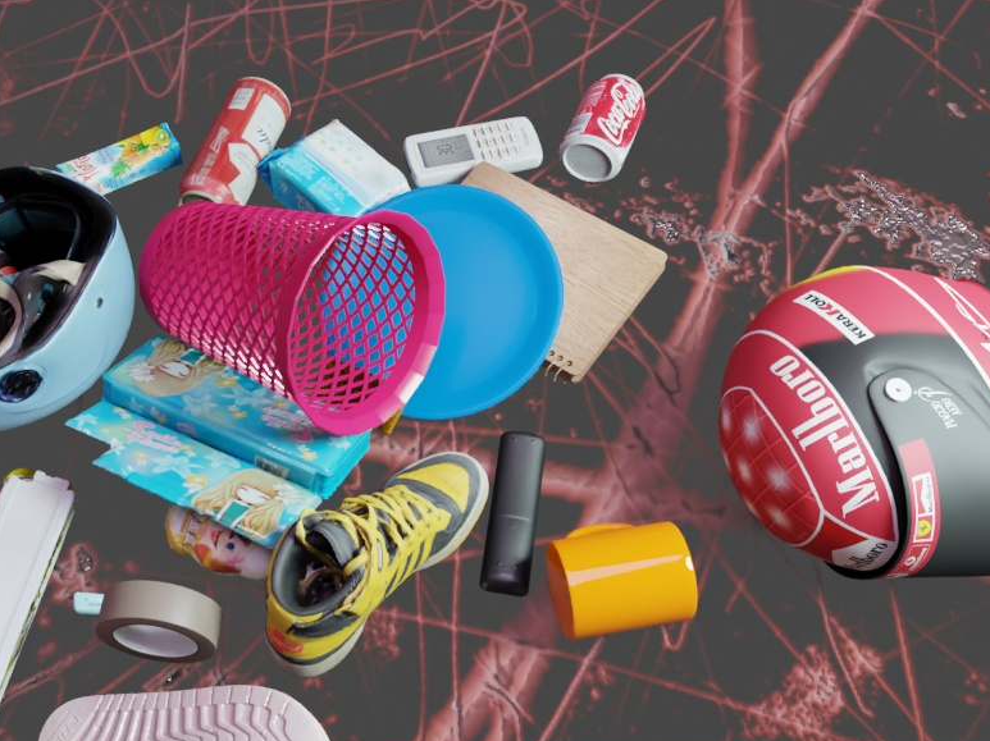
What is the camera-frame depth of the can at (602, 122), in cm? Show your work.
Edges: (629, 76), (580, 180)
Real span across the view ≈ 11.7 cm
Span in the image = √((629 − 580)² + (180 − 76)²) = 115 px
Focal length ≈ 1180 px
Depth = focal length × real span / span in the image = 1180 × 11.7 / 115 = 120.1 cm
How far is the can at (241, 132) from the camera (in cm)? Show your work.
Edges: (270, 80), (208, 201)
Real span across the view ≈ 13.8 cm
Span in the image = √((270 − 208)² + (201 − 80)²) = 136 px
Depth = focal length × real span / span in the image = 1180 × 13.8 / 136 = 119.7 cm
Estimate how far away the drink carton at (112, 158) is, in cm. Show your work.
Edges: (57, 172), (170, 127)
Real span across the view ≈ 12.5 cm
Span in the image = √((170 − 57)² + (172 − 127)²) = 122 px
Depth = focal length × real span / span in the image = 1180 × 12.5 / 122 = 120.9 cm
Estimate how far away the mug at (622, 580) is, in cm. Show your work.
Edges: (548, 580), (697, 580)
Real span across the view ≈ 11.8 cm
Span in the image = 697 − 548 = 149 px
Depth = focal length × real span / span in the image = 1180 × 11.8 / 149 = 93.4 cm
